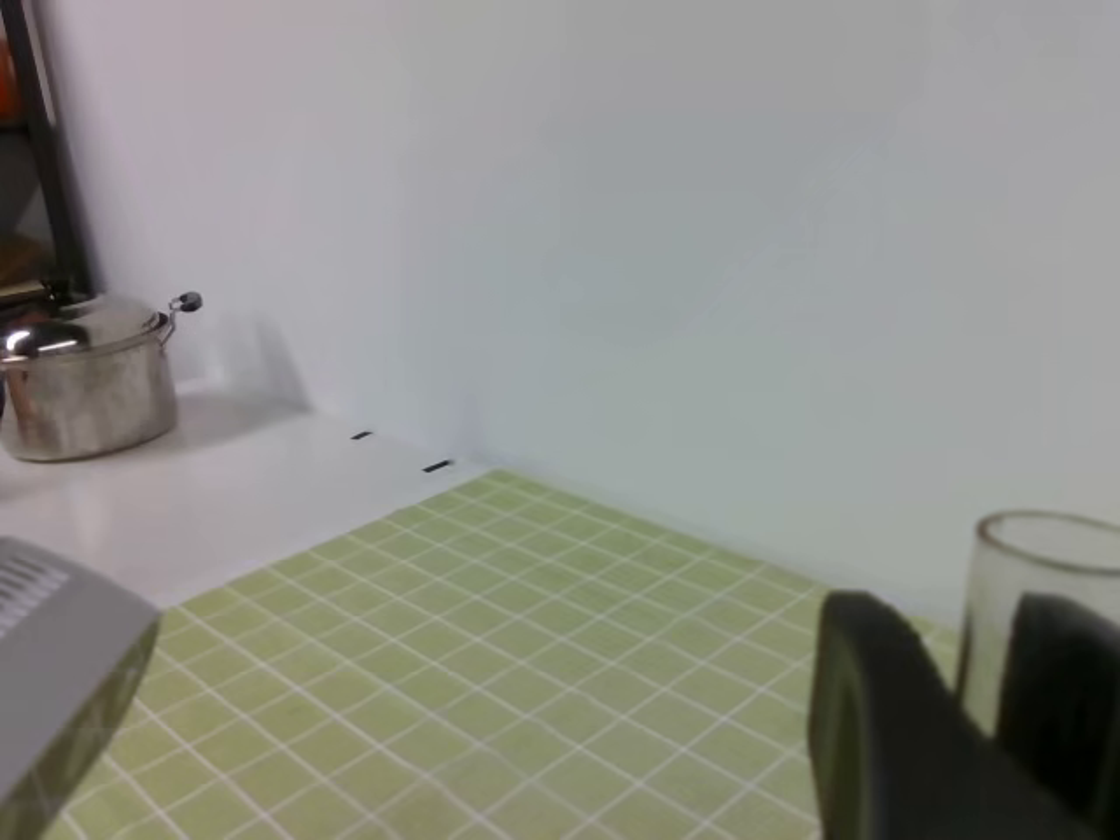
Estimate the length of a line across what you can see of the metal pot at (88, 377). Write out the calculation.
Real size: about 18.8 cm
Opposite edges: (98, 298), (104, 452)
Size in pixels = sqrt((104 - 98)^2 + (452 - 298)^2) = 154 px
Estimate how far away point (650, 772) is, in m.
0.61
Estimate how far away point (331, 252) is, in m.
1.16
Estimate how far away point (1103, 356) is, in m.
0.62
